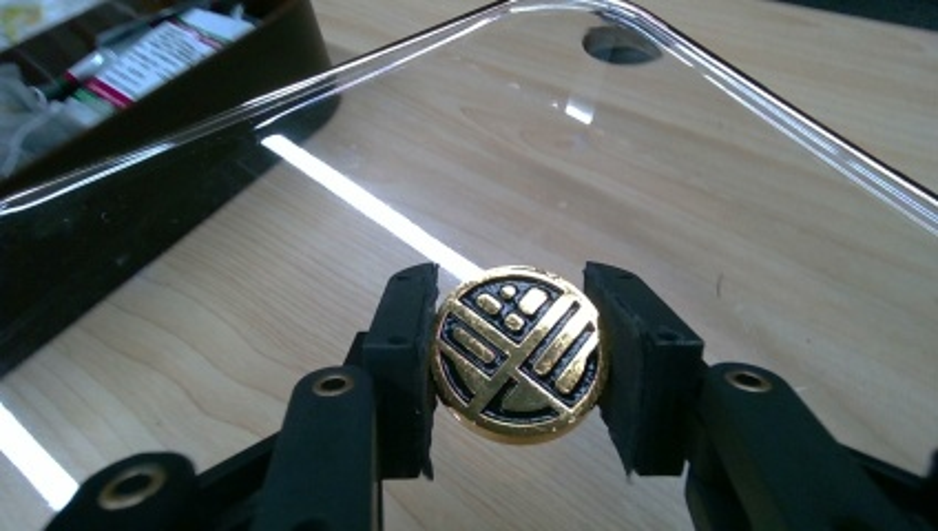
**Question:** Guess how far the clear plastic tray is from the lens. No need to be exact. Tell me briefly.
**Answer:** The camera is 24 cm from the clear plastic tray.

